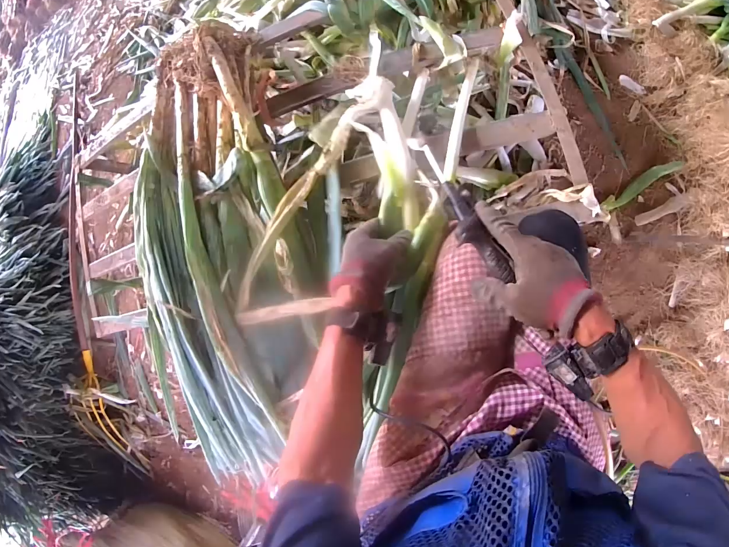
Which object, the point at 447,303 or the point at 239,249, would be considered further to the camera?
the point at 239,249

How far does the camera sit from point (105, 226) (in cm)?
104.3

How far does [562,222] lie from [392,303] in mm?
252

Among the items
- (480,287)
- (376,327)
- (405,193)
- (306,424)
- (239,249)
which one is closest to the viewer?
(306,424)

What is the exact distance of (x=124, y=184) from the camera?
0.693 meters

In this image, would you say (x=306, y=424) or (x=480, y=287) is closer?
(x=306, y=424)

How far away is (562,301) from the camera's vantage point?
30.1 centimetres

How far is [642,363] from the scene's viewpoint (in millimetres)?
262

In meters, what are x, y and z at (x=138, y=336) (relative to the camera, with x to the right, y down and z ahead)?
(-0.777, 0.224, 1.042)

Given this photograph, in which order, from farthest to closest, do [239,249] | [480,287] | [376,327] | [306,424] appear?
[239,249], [376,327], [480,287], [306,424]

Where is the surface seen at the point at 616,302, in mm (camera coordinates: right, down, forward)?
(617, 74, 716)

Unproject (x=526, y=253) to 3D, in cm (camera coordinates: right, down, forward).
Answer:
(16.3, -1.9, 33.3)

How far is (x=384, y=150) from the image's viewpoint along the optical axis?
19.59 inches

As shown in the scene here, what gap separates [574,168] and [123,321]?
3.078ft

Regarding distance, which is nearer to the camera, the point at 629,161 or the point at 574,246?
the point at 574,246

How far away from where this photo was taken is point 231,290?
0.546m

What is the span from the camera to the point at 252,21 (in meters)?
0.758

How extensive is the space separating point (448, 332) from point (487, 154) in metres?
0.507

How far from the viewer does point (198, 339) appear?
57.2 cm

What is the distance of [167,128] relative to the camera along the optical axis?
0.565 m

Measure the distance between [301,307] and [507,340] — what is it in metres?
0.294

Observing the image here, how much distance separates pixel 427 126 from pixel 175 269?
0.612m

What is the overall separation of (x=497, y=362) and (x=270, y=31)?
71.3 cm
